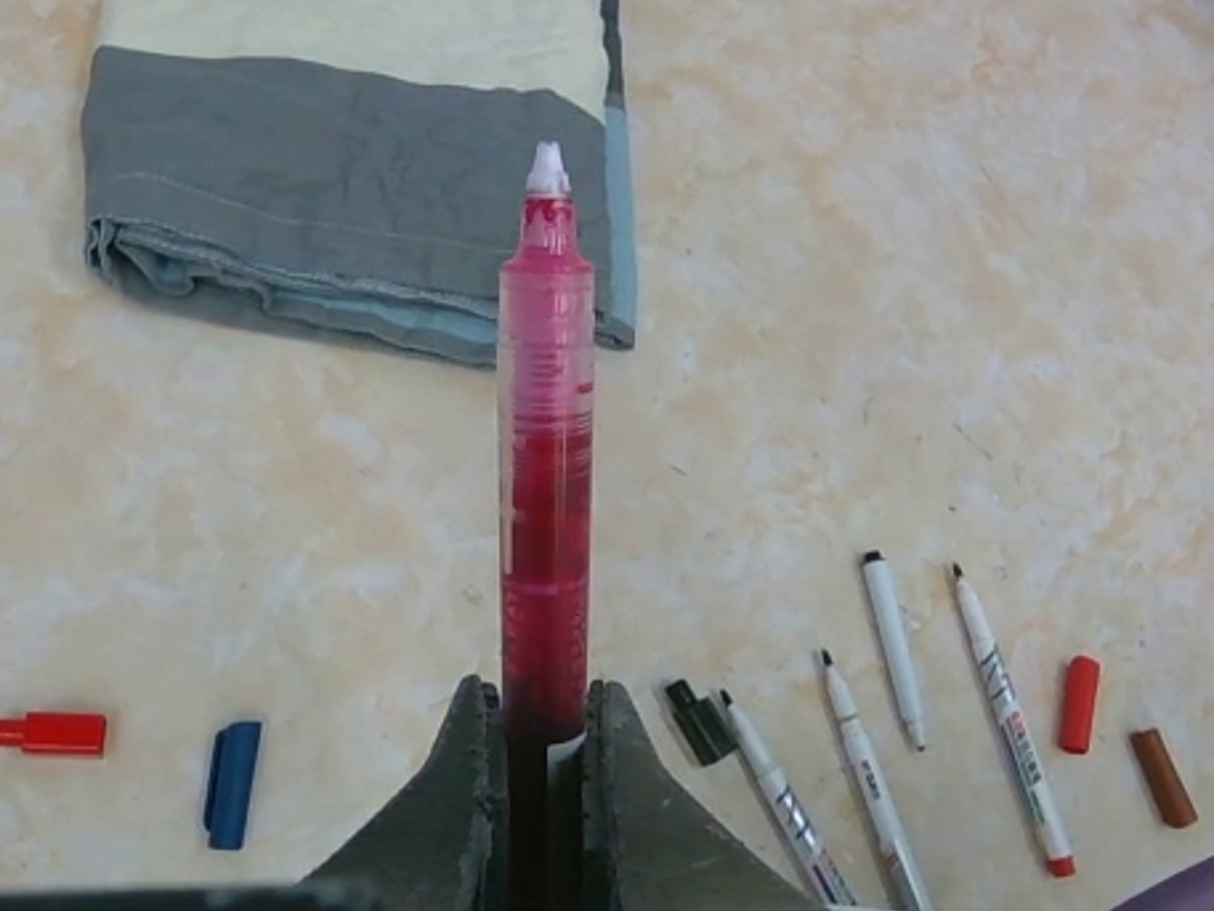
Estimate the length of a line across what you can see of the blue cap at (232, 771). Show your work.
Actual size ≈ 4.1 cm
Edges: (220, 849), (240, 723)
Size in the image = sqrt((240 - 220)^2 + (849 - 723)^2) = 128 px
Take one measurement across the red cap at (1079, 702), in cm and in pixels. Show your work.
Actual size ≈ 4.2 cm
Edges: (1073, 753), (1085, 658)
Size in the image = sqrt((1085 - 1073)^2 + (753 - 658)^2) = 96 px
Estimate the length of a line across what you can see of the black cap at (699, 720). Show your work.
Actual size ≈ 3.1 cm
Edges: (680, 681), (718, 757)
Size in the image = sqrt((718 - 680)^2 + (757 - 681)^2) = 85 px
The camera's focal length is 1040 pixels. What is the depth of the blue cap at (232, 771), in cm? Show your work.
Depth = focal length * actual size / size in the image = 1040 * 4.1 / 128 = 33.3 cm
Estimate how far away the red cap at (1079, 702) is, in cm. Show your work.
Depth = focal length * actual size / size in the image = 1040 * 4.2 / 96 = 45.5 cm
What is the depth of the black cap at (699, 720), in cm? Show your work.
Depth = focal length * actual size / size in the image = 1040 * 3.1 / 85 = 37.9 cm
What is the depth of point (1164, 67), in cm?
61.7
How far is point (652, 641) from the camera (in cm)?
40.4
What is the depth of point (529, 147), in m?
0.414
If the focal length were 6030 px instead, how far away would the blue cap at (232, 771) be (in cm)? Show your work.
Depth = focal length * actual size / size in the image = 6030 * 4.1 / 128 = 193.1 cm
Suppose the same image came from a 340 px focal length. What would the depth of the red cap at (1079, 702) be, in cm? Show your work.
Depth = focal length * actual size / size in the image = 340 * 4.2 / 96 = 14.9 cm
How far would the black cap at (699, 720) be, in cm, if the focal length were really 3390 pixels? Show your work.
Depth = focal length * actual size / size in the image = 3390 * 3.1 / 85 = 123.6 cm
